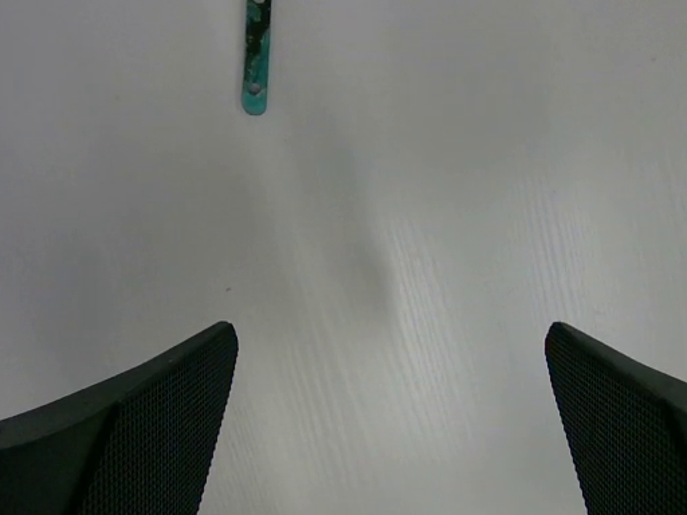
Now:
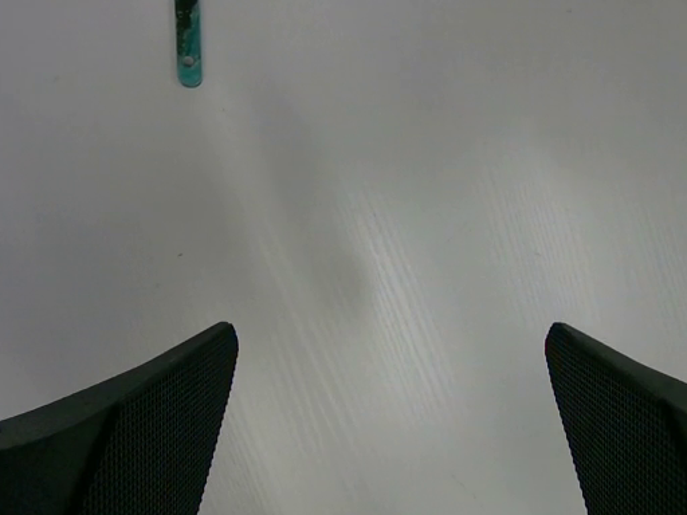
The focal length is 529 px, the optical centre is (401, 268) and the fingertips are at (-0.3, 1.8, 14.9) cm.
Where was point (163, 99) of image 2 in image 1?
[223, 124]
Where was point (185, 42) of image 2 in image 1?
[253, 68]
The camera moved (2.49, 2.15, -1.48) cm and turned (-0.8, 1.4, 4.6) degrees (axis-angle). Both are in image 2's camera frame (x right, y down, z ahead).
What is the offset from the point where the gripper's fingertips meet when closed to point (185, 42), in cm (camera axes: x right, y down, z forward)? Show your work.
Same point in image 1: (253, 68)
Lens distortion: small
With the camera's turn undone = (253, 68) rotated by (0.8, -1.4, -4.6) degrees = (222, 71)
Shift in x = 222 − 185 = 37 px
Pixels from centre = 222 − 401 = -179 px
Depth = (focal length × move right − pixels from centre × move ahead) / shift = (529 × 2.49 − (-179) × (-1.48)) / 37 = (1317.21 − 264.92) / 37 = 1052.29 / 37 = 28.4 cm
Right of the camera ≈ -11.7 cm
Down from the camera ≈ -12.3 cm
From the fingertips = (right, down, depth) − fingertips = (-11.7, -12.3, 28.4) − (-0.3, 1.8, 14.9) = (-11.4, -14.1, 13.5) cm
Between the fingers? no
